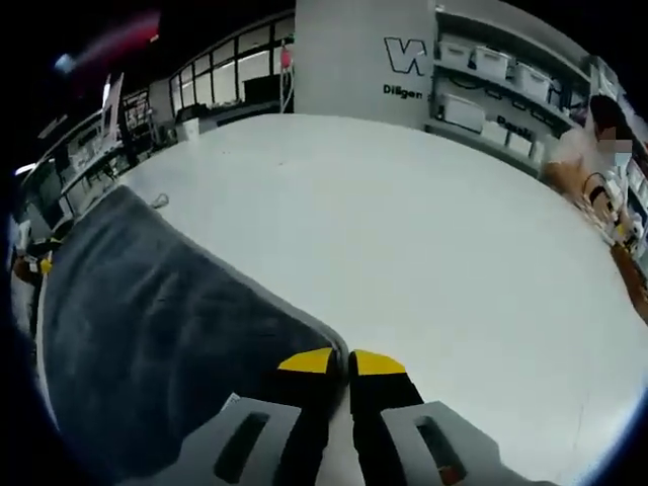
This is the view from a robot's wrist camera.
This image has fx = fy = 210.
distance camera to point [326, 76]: 2277 mm
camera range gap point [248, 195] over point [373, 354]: 158 mm
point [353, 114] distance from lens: 2545 mm
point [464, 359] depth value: 111 mm
